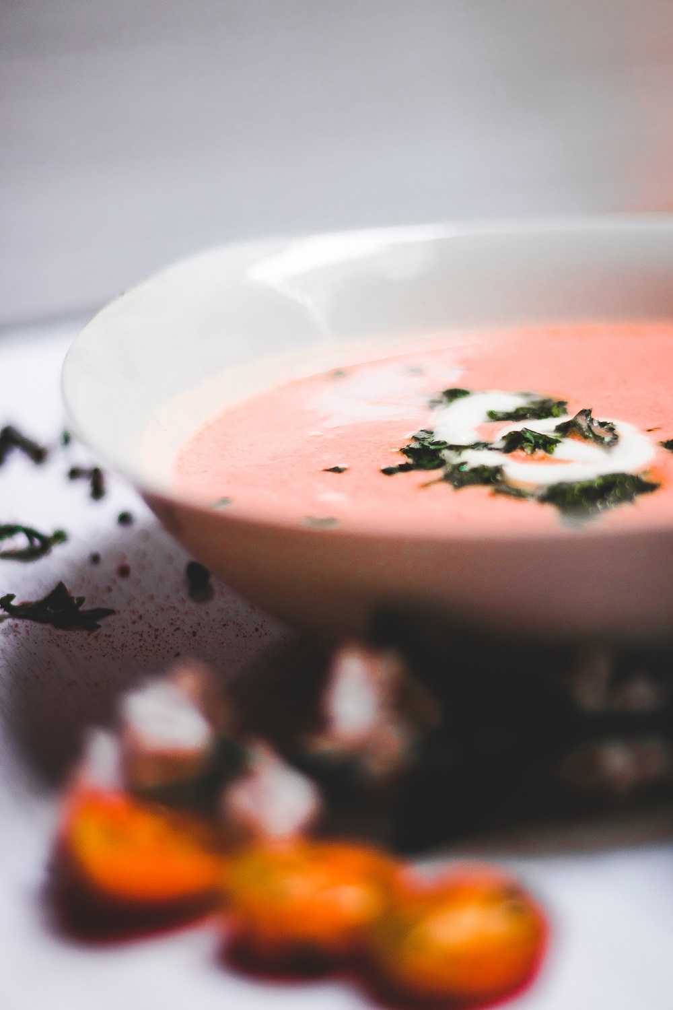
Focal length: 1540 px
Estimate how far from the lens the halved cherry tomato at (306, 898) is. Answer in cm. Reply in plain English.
The camera sees the halved cherry tomato at (306, 898) at a depth of 26.6 cm.
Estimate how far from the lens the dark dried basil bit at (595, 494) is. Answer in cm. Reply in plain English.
The camera sees the dark dried basil bit at (595, 494) at a depth of 33.4 cm.
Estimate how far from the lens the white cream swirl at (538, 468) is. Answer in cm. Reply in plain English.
The camera sees the white cream swirl at (538, 468) at a depth of 35.2 cm.
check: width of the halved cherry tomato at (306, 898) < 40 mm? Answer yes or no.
yes
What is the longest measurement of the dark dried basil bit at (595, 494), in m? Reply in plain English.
End to end, the dark dried basil bit at (595, 494) spans about 0.026 m.
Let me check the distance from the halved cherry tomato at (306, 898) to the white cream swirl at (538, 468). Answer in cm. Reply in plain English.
The 3D distance between the halved cherry tomato at (306, 898) and the white cream swirl at (538, 468) comes to 12.5 cm.
